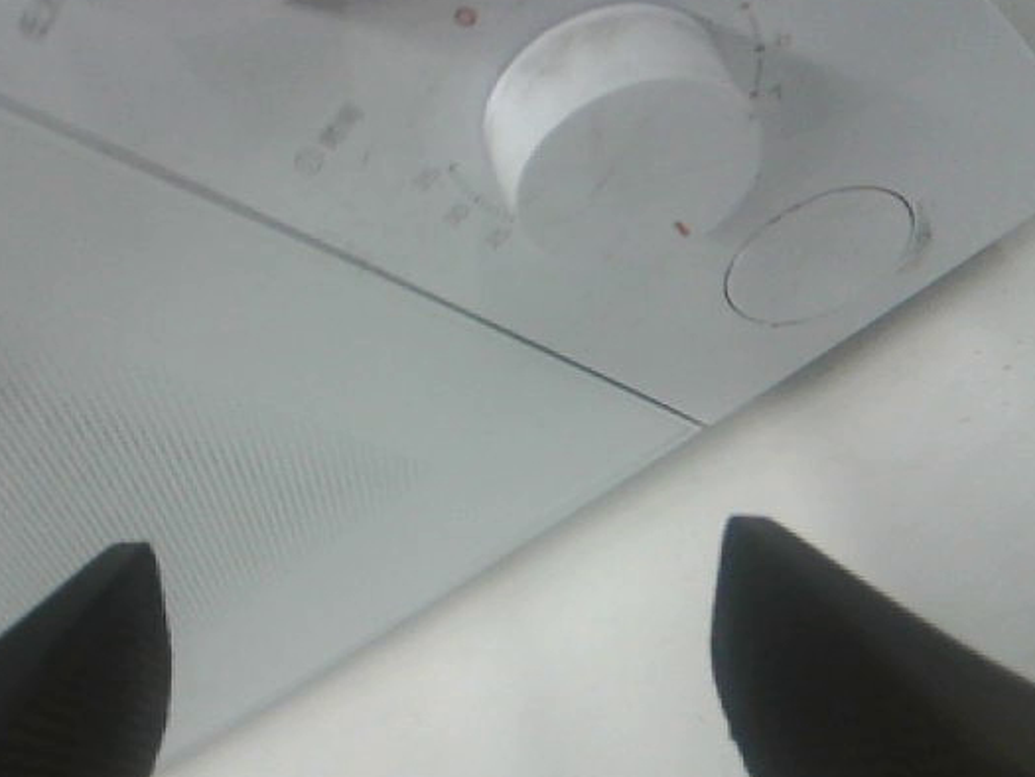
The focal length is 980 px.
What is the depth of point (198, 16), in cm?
11.1
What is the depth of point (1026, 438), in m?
0.190
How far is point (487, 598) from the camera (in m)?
0.273
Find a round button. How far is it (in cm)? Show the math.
Pixel: (817, 251)
Edges: (728, 278), (915, 232)
Span in the image = √((915 − 728)² + (278 − 232)²) = 193 px
Actual span ≈ 3.4 cm
Depth = focal length × actual span ÷ span in the image = 980 × 3.4 ÷ 193 = 17.3 cm
